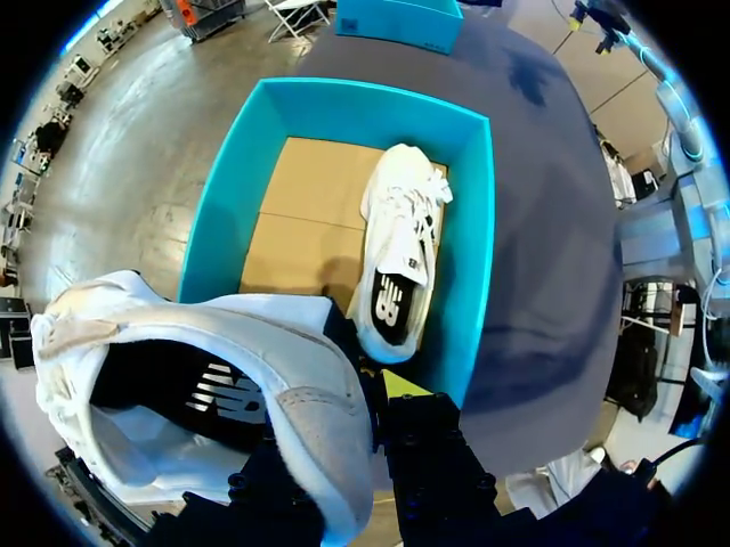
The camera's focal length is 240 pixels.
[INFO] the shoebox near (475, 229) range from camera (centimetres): 24
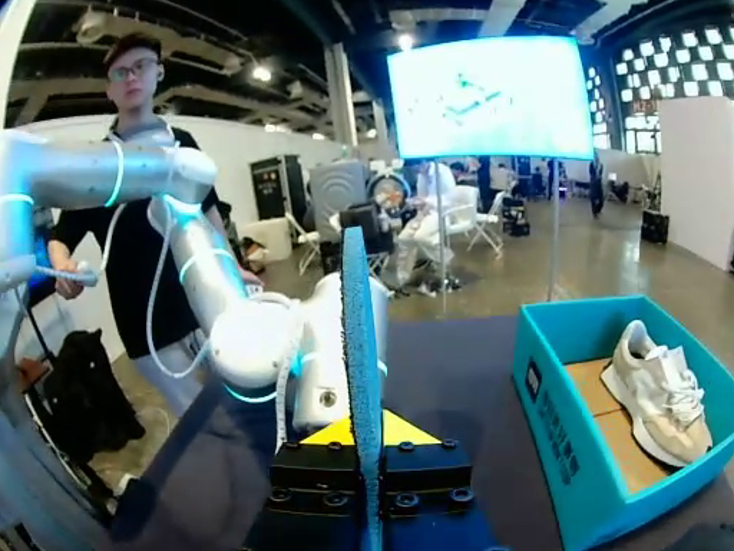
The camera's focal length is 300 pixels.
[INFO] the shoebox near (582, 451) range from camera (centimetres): 21
